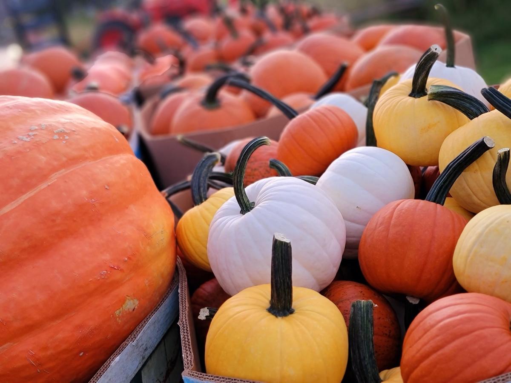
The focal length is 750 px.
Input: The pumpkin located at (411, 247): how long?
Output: 14.7 cm
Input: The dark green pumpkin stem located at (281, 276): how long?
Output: 6.0 cm
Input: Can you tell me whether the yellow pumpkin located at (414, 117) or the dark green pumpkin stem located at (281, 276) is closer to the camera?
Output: the dark green pumpkin stem
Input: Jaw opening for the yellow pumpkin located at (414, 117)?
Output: 9.5 cm
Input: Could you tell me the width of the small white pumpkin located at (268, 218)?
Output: 10.9 cm
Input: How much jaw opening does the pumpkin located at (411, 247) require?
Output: 8.6 cm
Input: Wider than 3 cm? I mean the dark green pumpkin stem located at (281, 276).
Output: no
